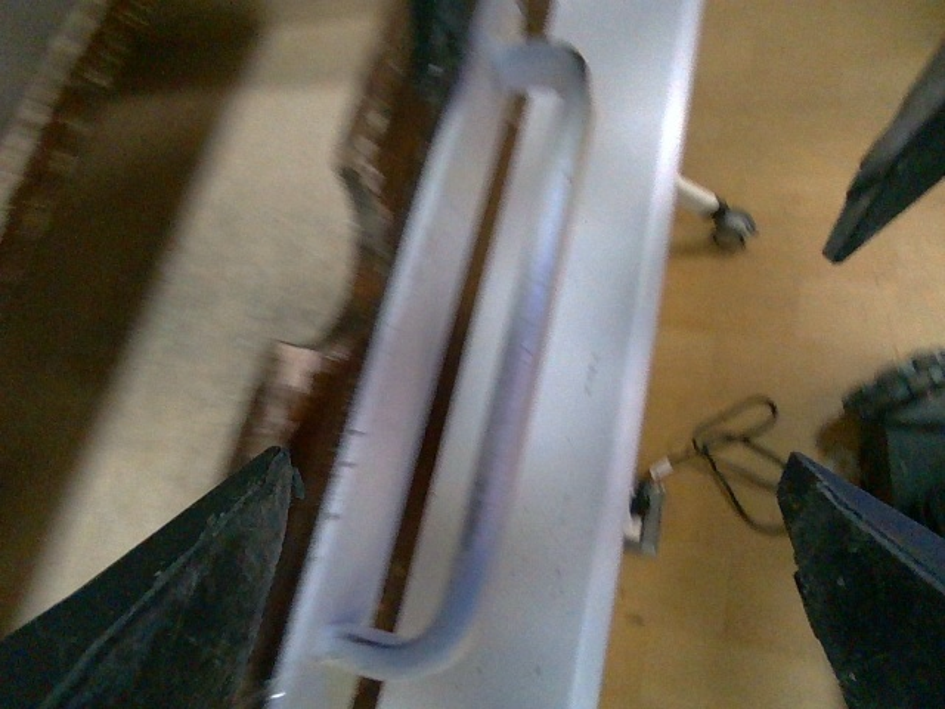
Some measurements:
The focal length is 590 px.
(1) What horizontal-and-vertical displacement aligns the gripper with the handle seen at (375,653)? Measure in inches.
Solution: 1.2 left, 1.8 down
